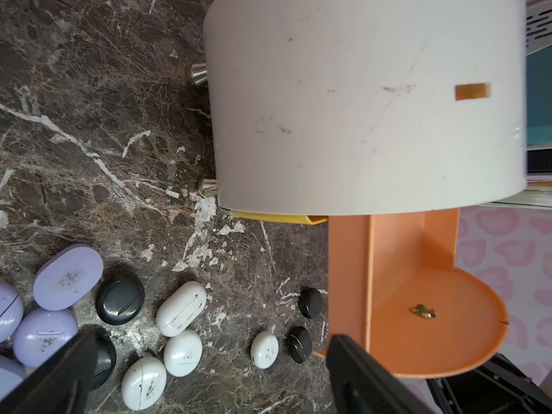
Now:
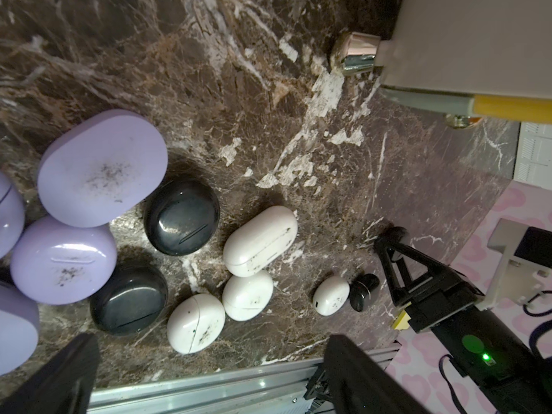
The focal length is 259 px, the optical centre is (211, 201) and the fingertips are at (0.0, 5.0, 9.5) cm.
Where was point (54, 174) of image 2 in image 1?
[41, 282]
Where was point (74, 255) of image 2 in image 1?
[51, 329]
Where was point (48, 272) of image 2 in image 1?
[35, 342]
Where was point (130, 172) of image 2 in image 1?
[81, 274]
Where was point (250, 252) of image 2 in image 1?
[171, 315]
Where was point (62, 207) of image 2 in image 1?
[44, 299]
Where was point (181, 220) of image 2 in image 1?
[117, 299]
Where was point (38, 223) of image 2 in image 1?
[30, 313]
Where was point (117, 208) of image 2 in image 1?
[76, 296]
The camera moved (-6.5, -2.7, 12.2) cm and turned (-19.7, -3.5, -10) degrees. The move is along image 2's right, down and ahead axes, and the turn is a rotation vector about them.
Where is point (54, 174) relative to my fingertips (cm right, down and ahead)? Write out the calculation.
Match in image 1: (41, 282)
Lens distortion: small, but non-square pixels can throw off triangulation
Depth: about 10.6 cm
Right of the camera = (x - centre x) * depth / focal length = (54 - 211) * 10.6 / 259 = -6.4 cm
Down from the camera = (y - centre y) * depth / focal length = (174 - 201) * 10.6 / 259 = -1.1 cm
From the fingertips = (right, down, depth) - fingertips = (-6.4, -1.1, 10.6) - (0.0, 5.0, 9.5) = (-6.4, -6.1, 1.1) cm
Between the fingers? no
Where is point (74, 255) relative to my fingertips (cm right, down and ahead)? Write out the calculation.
Match in image 1: (51, 329)
Lens distortion: small, but non-square pixels can throw off triangulation
Depth: about 12.8 cm
Right of the camera: about -6.8 cm
Down from the camera: about 2.5 cm
From the fingertips = (right, down, depth) - fingertips = (-6.8, 2.5, 12.8) - (0.0, 5.0, 9.5) = (-6.8, -2.5, 3.3) cm
Between the fingers? no
